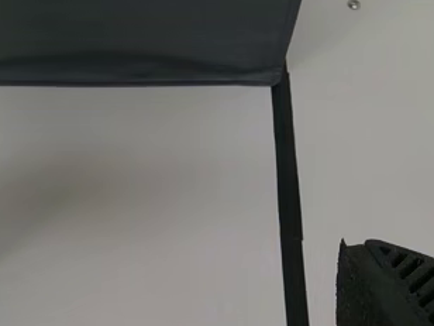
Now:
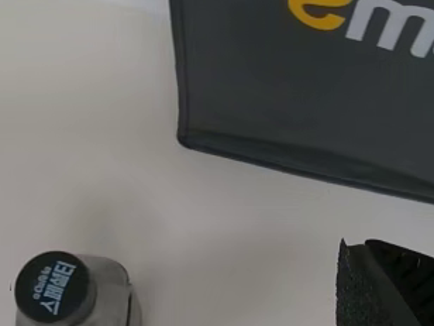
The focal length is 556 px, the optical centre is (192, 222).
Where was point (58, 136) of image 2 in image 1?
out of view
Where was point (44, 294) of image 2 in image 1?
out of view
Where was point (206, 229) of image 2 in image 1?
[13, 148]
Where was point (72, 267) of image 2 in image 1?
out of view
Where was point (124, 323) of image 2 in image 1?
out of view
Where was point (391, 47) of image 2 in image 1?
out of view
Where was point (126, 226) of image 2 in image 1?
out of view
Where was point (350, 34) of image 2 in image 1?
out of view
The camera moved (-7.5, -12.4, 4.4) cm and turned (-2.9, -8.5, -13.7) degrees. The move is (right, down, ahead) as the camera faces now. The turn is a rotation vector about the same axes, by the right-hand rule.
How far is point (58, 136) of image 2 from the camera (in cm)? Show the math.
In image 1: out of view, so can't triangulate
Depth ≈ 50.0 cm
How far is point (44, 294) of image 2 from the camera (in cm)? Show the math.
In image 1: out of view, so can't triangulate
Depth ≈ 27.8 cm
